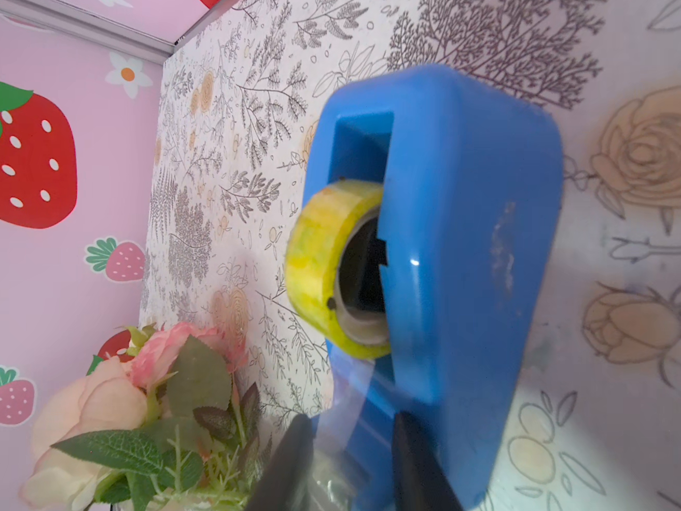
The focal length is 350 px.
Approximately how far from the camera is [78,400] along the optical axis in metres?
0.226

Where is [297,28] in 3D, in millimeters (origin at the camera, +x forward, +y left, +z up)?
(214, 26, 133)

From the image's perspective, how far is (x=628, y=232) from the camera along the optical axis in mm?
84

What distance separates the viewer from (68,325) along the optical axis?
58.2cm

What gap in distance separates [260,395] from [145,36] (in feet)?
1.794

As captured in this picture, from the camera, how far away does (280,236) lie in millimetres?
223

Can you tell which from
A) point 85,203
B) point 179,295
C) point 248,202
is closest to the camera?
point 248,202

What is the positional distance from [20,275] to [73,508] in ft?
1.532

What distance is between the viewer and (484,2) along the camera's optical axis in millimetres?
115

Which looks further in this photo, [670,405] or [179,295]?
[179,295]

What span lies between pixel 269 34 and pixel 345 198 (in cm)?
21.6

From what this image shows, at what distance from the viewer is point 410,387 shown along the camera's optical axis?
9.0 cm

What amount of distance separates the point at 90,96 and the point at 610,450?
27.13 inches

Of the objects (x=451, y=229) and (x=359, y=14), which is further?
(x=359, y=14)

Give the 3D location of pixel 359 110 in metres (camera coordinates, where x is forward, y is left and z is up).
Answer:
(0.089, -0.005, 0.035)

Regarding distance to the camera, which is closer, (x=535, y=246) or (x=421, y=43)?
(x=535, y=246)

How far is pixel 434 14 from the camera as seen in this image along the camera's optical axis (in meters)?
0.132

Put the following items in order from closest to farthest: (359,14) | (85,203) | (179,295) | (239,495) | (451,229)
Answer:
(451,229)
(359,14)
(239,495)
(179,295)
(85,203)

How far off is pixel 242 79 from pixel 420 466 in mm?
288

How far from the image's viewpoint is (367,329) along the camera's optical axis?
0.088 m

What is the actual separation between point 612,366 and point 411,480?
0.058 meters

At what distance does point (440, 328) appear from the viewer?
0.256 ft

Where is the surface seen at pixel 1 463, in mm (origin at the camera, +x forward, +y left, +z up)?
(572, 523, -298)
